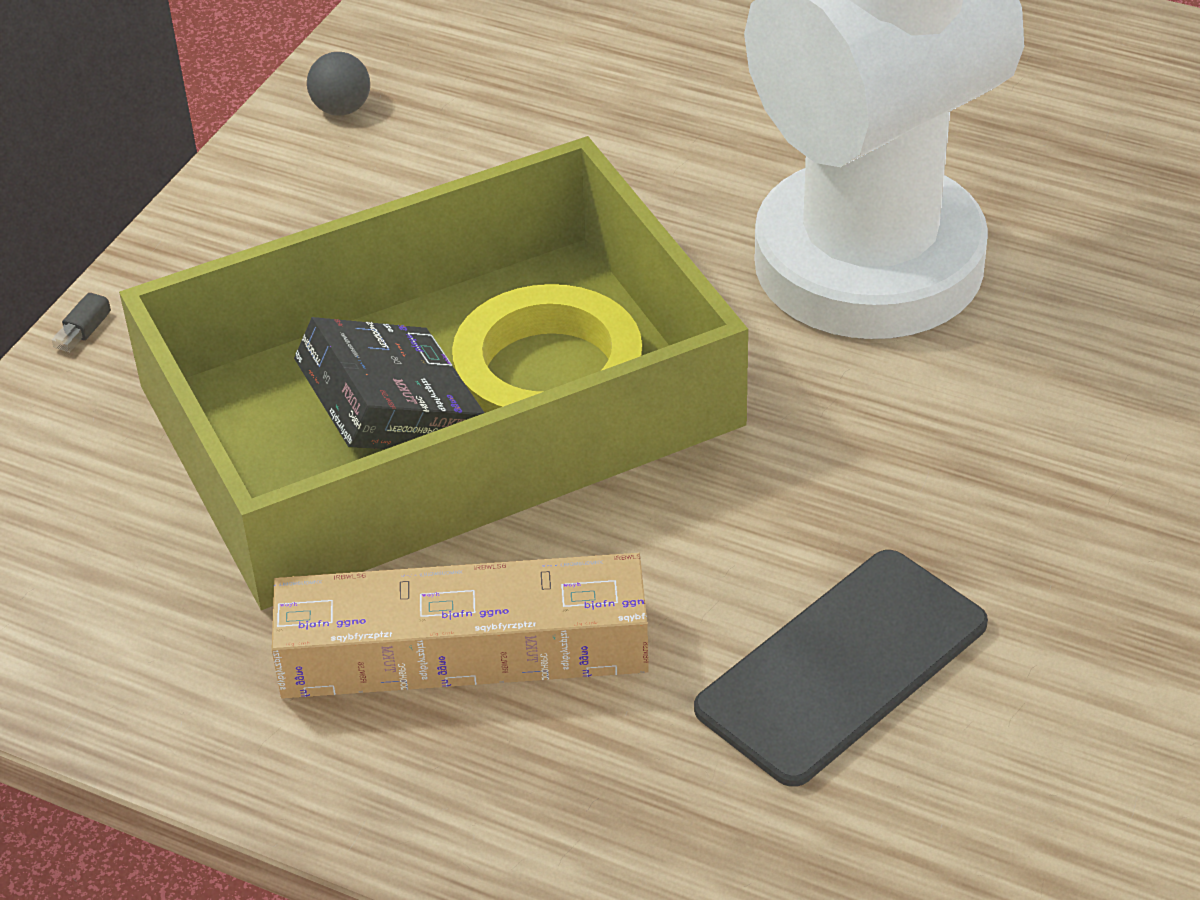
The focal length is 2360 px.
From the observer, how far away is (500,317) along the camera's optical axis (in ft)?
4.583

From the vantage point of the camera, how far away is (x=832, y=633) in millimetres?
1241

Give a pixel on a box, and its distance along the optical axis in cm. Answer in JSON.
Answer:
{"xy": [459, 625], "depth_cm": 121.0}

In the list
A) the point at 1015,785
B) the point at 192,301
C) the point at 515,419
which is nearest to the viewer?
the point at 1015,785

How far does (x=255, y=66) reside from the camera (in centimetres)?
286.6

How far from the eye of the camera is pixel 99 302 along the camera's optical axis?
1.439 meters

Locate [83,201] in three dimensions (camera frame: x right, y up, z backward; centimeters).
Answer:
(-45.7, 22.0, -208.8)

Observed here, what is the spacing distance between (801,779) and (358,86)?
61.6 cm

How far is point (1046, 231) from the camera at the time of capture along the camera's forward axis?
1.479m

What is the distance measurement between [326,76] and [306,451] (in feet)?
1.042

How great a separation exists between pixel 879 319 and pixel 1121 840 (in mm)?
373

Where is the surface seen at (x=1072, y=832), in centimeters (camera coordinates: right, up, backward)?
(23.2, -18.7, -115.7)

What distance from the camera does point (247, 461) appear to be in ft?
4.436

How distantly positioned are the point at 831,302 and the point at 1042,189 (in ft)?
0.659

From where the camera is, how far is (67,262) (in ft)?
6.865

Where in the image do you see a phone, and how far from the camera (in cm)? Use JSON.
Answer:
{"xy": [839, 667], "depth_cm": 122.4}

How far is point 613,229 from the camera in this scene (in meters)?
1.430

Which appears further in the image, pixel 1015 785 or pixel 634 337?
pixel 634 337

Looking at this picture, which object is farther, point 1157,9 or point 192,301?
point 1157,9
